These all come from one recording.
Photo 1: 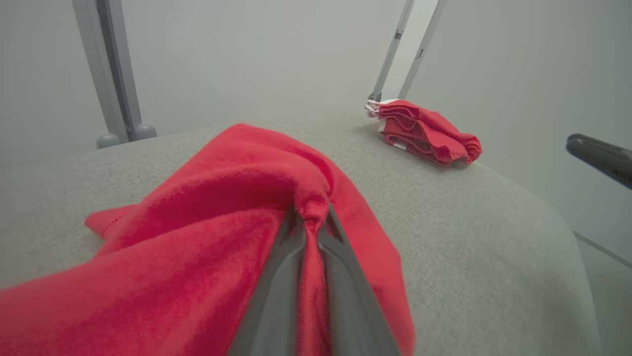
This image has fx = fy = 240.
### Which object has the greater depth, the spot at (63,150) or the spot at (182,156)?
Comparing the spot at (182,156) and the spot at (63,150), the more distant object is the spot at (63,150).

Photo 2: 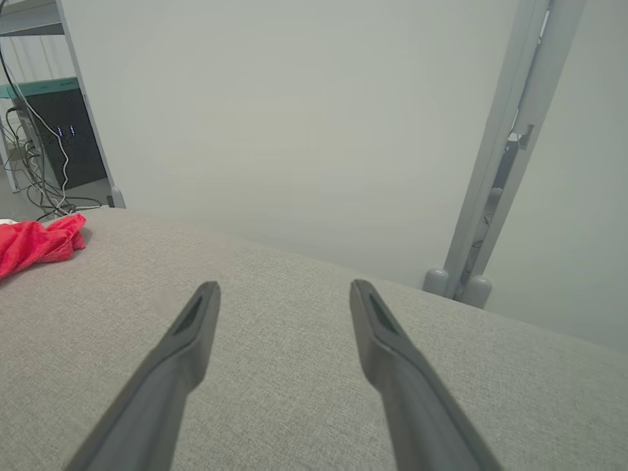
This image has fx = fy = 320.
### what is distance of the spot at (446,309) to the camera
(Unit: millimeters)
In camera coordinates, the spot at (446,309) has a depth of 346 millimeters.

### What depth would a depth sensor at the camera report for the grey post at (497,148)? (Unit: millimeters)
The camera sees the grey post at (497,148) at a depth of 526 millimeters.

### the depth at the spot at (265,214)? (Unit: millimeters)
Relative to the camera, the spot at (265,214) sits at a depth of 772 millimeters.

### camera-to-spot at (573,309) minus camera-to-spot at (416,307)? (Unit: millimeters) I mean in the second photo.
Taking the spot at (416,307) as the reference, the spot at (573,309) is farther away by 225 millimeters.

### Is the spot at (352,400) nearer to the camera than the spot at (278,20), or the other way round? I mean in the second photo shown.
Between the spot at (352,400) and the spot at (278,20), the nearer to the camera turns out to be the spot at (352,400).

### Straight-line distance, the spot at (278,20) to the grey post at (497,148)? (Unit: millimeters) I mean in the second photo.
Measured in 3D, the distance from the spot at (278,20) to the grey post at (497,148) is 420 millimeters.

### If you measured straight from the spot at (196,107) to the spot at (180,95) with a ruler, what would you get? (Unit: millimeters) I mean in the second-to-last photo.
A straight line from the spot at (196,107) to the spot at (180,95) would be 48 millimeters long.

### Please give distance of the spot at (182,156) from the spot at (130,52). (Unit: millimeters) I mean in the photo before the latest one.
From the spot at (182,156) to the spot at (130,52) it is 352 millimeters.

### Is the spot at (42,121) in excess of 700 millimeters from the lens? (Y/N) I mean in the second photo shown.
Y

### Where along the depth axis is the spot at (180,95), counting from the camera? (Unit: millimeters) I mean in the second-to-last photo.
The z-distance from the camera to the spot at (180,95) is 547 millimeters.

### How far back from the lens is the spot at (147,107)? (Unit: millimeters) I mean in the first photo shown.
From where the picture was taken, the spot at (147,107) is about 511 millimeters away.

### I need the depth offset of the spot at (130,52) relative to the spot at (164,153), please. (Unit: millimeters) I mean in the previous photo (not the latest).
Behind the spot at (164,153), at a greater camera distance, sits the spot at (130,52), by 180 millimeters.

